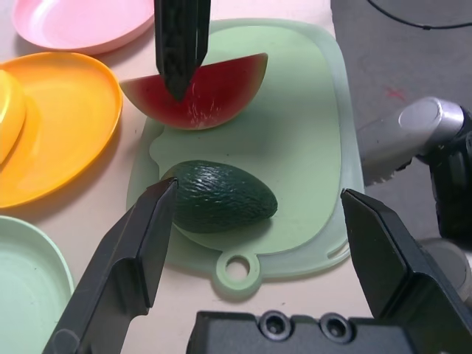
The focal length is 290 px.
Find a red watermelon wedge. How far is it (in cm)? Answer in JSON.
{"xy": [223, 88], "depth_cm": 24.7}
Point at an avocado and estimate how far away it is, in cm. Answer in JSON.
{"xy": [222, 198], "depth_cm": 19.3}
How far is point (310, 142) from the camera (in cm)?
27.4
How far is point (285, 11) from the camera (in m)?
0.383
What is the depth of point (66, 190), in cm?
27.5
